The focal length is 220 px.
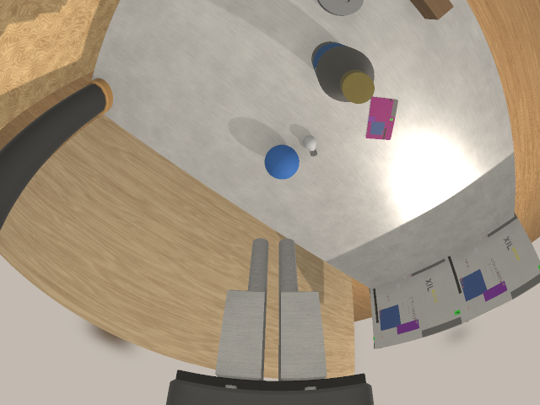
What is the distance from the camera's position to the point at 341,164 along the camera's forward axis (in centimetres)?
43.8

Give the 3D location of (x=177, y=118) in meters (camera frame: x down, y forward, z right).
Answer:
(-0.173, 0.402, -0.190)

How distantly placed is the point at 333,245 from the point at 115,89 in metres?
0.718

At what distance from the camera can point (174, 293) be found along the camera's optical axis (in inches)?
17.55

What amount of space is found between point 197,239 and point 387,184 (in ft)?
1.641

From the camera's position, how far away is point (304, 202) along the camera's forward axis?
528 millimetres

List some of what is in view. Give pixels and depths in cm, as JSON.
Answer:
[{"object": "bottle", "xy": [339, 66], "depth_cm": 17.7}, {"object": "card", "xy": [381, 118], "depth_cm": 35.1}, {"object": "ball", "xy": [282, 162], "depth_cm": 38.2}, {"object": "bulb", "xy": [310, 144], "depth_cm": 38.8}, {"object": "block", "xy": [427, 13], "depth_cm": 18.0}]

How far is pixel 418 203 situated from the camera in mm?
482

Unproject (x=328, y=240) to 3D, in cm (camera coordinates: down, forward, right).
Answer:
(11.1, 62.4, 17.3)

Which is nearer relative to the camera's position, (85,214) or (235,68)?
(235,68)

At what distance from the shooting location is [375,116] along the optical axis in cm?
35.2

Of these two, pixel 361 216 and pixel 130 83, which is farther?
pixel 361 216

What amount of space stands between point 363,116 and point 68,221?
647 millimetres

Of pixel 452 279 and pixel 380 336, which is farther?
pixel 380 336

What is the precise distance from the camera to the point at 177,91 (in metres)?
0.359

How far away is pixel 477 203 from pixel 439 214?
14.8cm

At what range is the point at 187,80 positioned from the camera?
1.126 feet

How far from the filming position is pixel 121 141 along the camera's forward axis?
1.731 ft
